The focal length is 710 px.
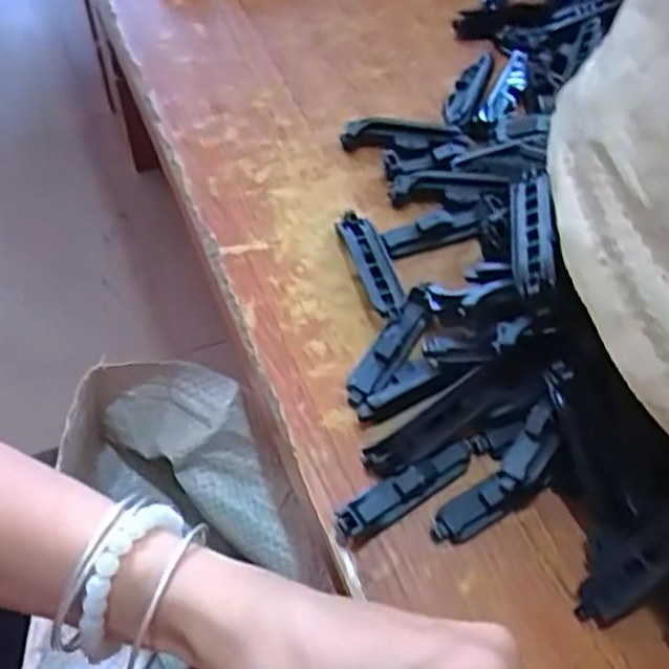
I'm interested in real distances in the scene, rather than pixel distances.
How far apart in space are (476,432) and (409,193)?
5.79 inches

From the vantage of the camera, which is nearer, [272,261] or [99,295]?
[272,261]

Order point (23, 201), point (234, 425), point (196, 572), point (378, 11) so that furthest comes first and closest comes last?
point (23, 201)
point (378, 11)
point (234, 425)
point (196, 572)

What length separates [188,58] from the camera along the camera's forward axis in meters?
0.454

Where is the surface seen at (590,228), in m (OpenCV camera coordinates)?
(0.104, -0.043, 0.289)

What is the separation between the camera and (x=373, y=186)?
0.421 meters

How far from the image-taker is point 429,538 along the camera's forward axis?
1.054 feet

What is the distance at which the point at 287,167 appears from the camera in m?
0.420

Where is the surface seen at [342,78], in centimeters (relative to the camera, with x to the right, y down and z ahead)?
(0.5, -16.7, 46.3)

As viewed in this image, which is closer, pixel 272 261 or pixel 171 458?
pixel 272 261

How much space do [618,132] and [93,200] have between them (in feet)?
3.175

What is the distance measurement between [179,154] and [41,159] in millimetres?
803

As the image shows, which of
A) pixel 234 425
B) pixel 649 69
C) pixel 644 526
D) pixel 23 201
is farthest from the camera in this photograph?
pixel 23 201

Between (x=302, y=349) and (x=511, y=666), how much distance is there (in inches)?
7.67

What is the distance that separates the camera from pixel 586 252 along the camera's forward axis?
0.289m

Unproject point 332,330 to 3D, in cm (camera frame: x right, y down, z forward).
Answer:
(-0.1, -0.2, 37.1)

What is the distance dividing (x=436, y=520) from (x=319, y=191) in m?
0.201

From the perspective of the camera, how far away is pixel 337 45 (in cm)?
47.8

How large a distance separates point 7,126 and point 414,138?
0.958m

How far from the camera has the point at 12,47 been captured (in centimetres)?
121.0

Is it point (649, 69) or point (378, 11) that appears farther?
point (378, 11)

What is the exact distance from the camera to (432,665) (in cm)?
20.1

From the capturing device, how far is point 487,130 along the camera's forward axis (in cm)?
43.5
